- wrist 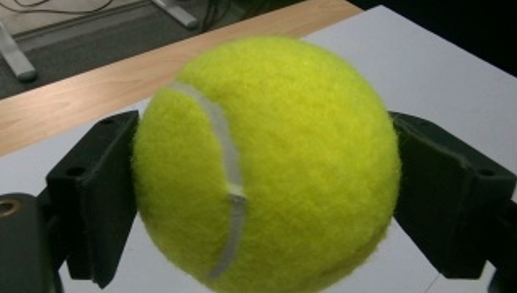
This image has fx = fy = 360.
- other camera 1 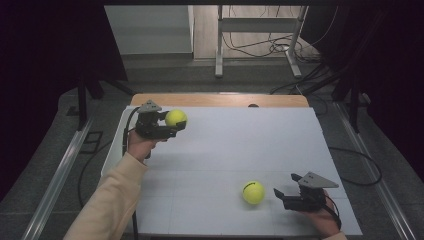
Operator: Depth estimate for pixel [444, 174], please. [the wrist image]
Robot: Approximately 8.0 cm.
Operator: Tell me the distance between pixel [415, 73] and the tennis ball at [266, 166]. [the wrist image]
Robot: Approximately 48.1 cm.
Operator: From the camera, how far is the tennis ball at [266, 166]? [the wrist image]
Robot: Approximately 6.2 cm.
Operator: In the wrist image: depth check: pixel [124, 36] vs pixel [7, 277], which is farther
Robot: Pixel [124, 36].
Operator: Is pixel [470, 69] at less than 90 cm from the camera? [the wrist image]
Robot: Yep.
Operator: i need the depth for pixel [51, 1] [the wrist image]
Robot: Approximately 181.0 cm.
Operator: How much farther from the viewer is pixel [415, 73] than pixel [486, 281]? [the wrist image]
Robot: Approximately 20.1 cm.
